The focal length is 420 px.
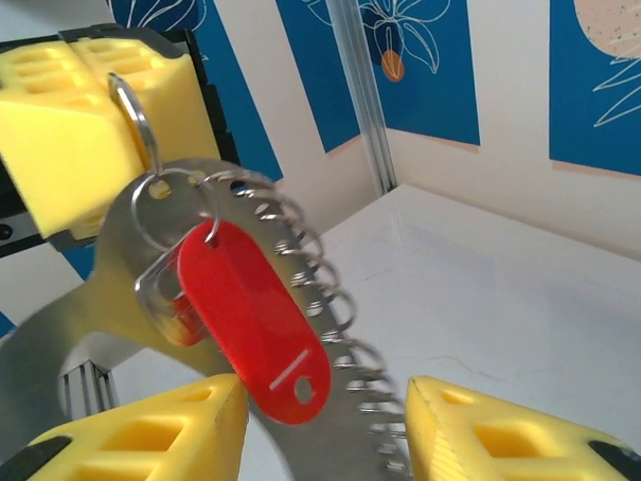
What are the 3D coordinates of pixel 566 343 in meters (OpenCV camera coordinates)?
(0.302, 0.127, 0.506)

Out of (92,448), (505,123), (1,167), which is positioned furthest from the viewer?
(505,123)

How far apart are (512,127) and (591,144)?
12.1 cm

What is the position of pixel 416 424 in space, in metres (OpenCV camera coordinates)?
(0.020, 0.037, 0.084)

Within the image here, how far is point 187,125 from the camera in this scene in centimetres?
10.3

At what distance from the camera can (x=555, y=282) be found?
588 millimetres

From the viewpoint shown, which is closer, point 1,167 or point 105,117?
point 105,117

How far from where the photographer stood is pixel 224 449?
0.250 ft

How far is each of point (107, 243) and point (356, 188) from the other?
89.6 centimetres

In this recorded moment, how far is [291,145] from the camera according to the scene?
0.842 m

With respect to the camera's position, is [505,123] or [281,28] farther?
[281,28]

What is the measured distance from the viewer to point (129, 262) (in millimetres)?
92

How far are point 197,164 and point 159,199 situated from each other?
1.1 centimetres

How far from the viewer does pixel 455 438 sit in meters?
0.065

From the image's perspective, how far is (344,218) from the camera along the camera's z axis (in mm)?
953

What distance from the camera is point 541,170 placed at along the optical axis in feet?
2.086

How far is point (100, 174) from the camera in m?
0.089

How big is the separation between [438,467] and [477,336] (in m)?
0.529

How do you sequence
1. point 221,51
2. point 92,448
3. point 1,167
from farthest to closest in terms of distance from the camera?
point 221,51 > point 1,167 > point 92,448

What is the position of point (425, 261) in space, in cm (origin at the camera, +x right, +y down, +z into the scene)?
(17.9, 3.5, 71.1)

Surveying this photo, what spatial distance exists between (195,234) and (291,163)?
787 millimetres

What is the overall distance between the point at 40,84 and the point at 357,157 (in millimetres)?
870

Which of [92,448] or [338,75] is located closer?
[92,448]
